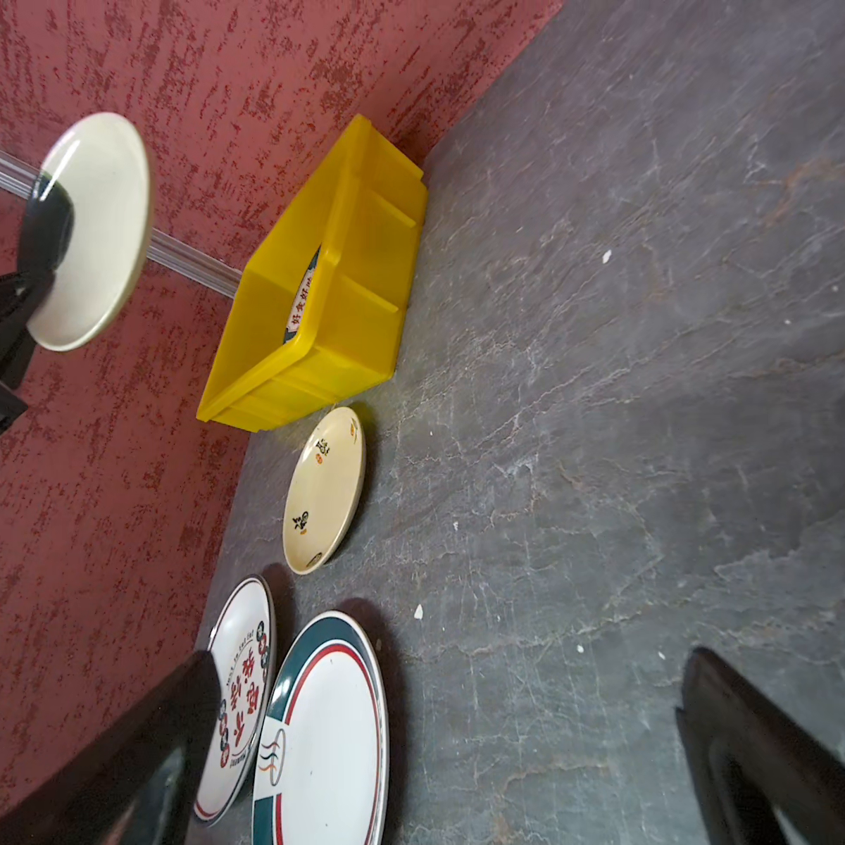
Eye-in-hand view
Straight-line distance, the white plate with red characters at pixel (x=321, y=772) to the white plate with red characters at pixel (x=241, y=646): 21.9 centimetres.
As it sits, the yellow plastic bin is 9.8 centimetres tall.
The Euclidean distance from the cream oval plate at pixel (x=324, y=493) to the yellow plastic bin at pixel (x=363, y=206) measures 26.3 centimetres.
